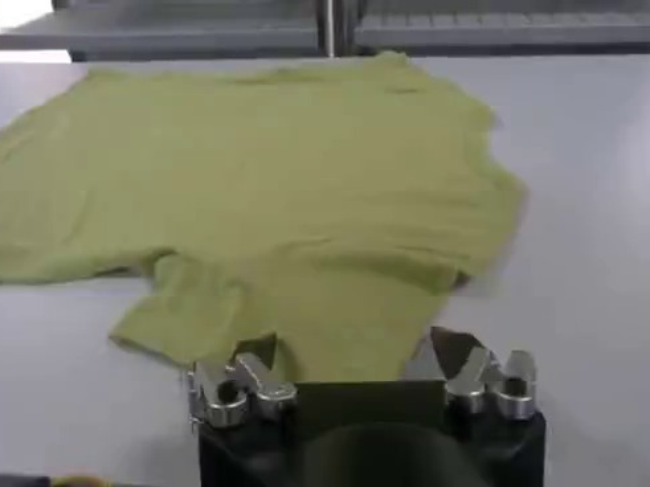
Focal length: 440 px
Prompt: Tell me how far into the scene the spot at (287, 106) sits, measured from the camera. Tell me briefly.
Response: Roughly 50.3cm from the viewpoint.

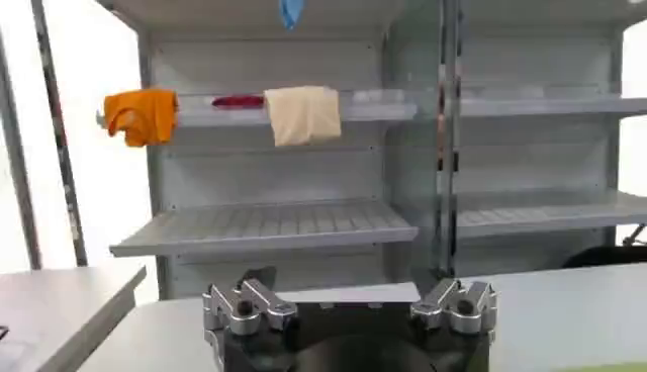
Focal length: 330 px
Prompt: Tell me how far into the scene the spot at (90, 102) sits, measured from the camera. Tell me briefly.
Response: Roughly 140.4cm from the viewpoint.

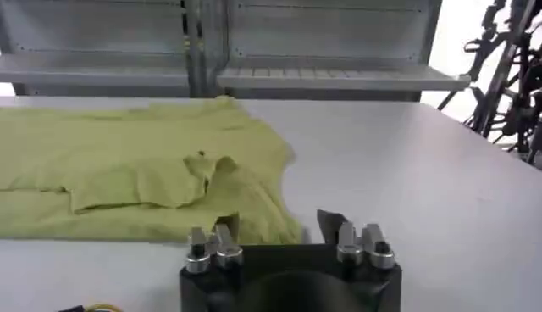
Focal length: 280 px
Prompt: Tell me how far into the scene the spot at (198, 135) sits, measured from the camera. Tell me briefly.
Response: Roughly 40.6cm from the viewpoint.

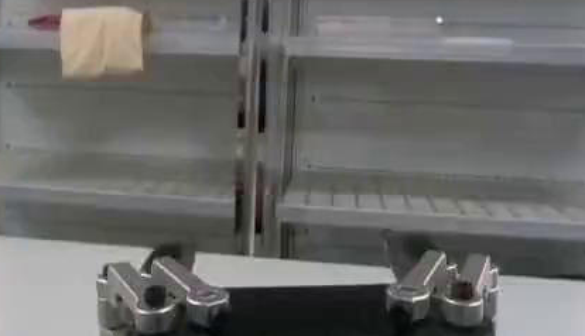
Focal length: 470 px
Prompt: Tell me how far into the scene the spot at (554, 109) sits, measured from the camera. Tell me briefly.
Response: Roughly 131.2cm from the viewpoint.

